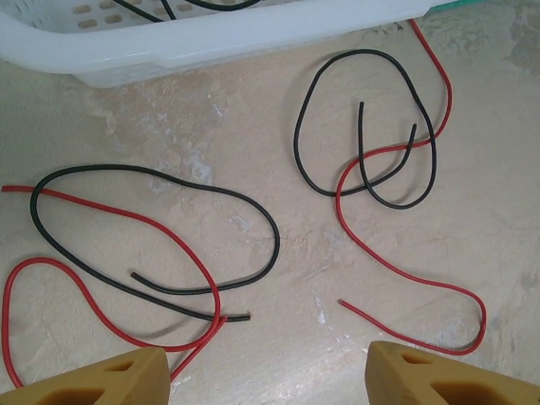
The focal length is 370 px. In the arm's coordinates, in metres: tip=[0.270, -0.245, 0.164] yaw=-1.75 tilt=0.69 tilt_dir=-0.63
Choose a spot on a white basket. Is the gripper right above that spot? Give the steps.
White basket: at (84, 38)
Going straight down, the gripper lands at: (183, 314)
Offset right in the picture ≈ -0.053 m
Offset up in the picture ≈ 0.103 m
Picture right, in the arm's axes = (cos(yaw), sin(yaw)) = (cos(-1.75), sin(-1.75)) = (-0.178, -0.984)
Picture up, in the arm's axes = (-sin(yaw), cos(yaw)) = (0.984, -0.178)
Move = offset right × picture right + offset up × picture up = -0.053 × (-0.178, -0.984) + 0.103 × (0.984, -0.178) = (0.111, 0.034) m
New position = tip + move = (0.270, -0.245) + (0.111, 0.034) = (0.381, -0.211) m
Distance to move = √(0.111² + 0.034²) = 0.116 m
Lined up (within 0.02 m)? 0.116 ≥ 0.02, so no
